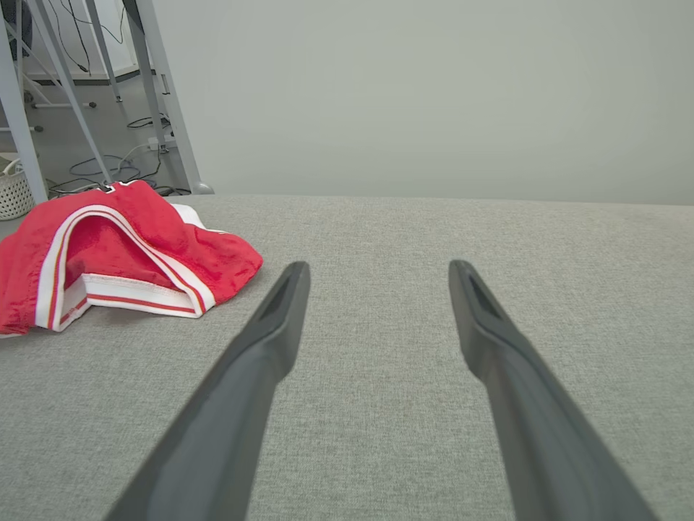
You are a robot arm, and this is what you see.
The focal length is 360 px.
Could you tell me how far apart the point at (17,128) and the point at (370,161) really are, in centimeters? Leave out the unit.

87.9

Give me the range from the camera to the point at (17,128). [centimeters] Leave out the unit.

85.1

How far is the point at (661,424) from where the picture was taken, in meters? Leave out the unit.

0.204

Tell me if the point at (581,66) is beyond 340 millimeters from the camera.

yes

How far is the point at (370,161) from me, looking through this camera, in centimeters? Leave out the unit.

66.0

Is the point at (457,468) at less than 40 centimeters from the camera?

yes

